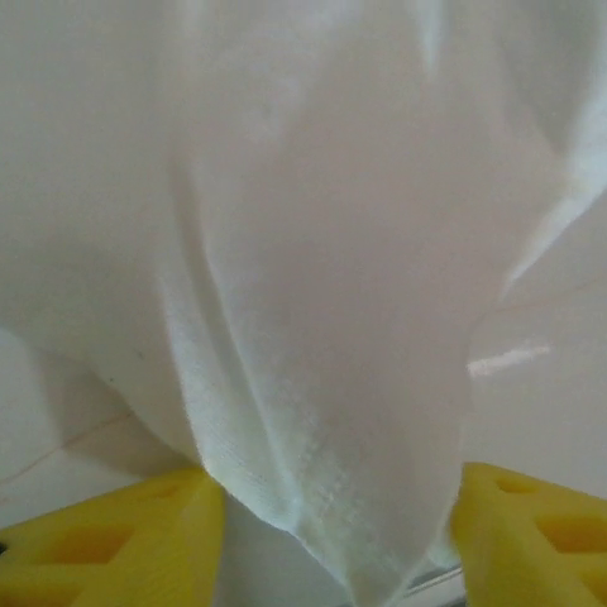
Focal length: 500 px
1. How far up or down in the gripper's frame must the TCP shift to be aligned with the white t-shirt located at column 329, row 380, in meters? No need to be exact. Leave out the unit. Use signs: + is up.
0.02
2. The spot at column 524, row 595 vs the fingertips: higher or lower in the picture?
lower
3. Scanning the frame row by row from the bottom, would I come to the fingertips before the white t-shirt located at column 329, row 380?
yes
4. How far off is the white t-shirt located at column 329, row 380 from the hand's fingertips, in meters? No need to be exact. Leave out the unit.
0.02
